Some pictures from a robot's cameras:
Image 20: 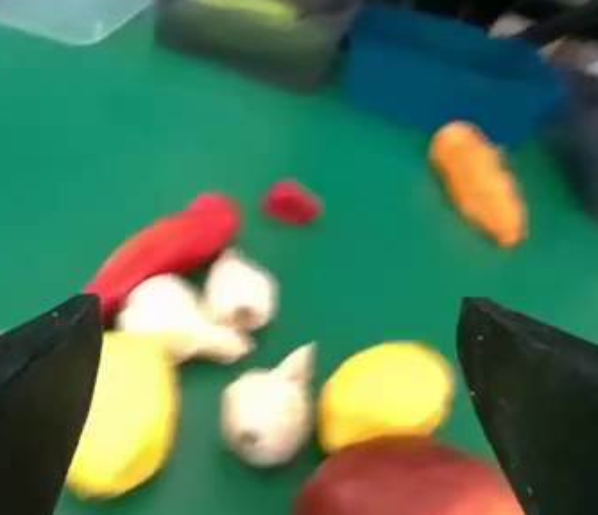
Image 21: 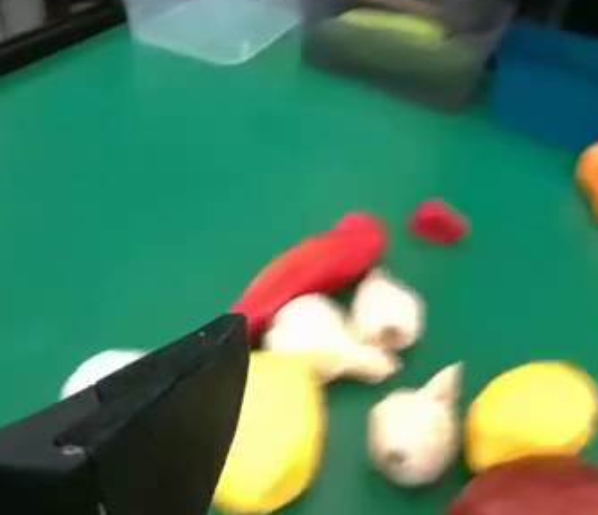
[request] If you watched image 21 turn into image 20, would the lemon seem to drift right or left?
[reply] Left
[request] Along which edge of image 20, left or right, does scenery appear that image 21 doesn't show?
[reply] Right
